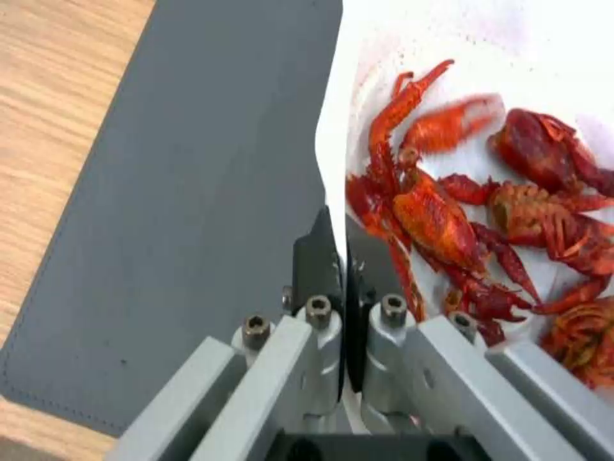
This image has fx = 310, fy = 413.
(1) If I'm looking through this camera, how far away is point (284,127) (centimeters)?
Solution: It's about 20.7 cm away.
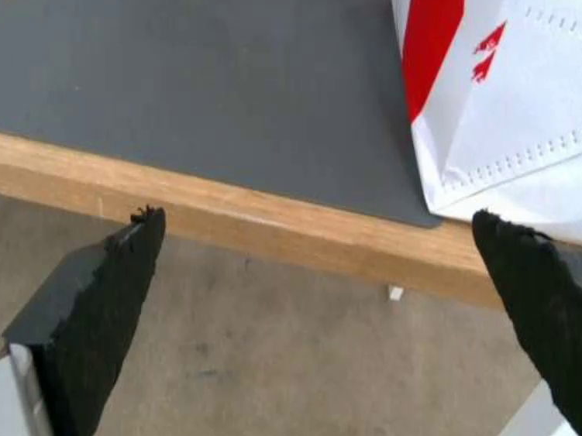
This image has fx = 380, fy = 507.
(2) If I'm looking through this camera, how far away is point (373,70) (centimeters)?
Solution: It's about 33.3 cm away.
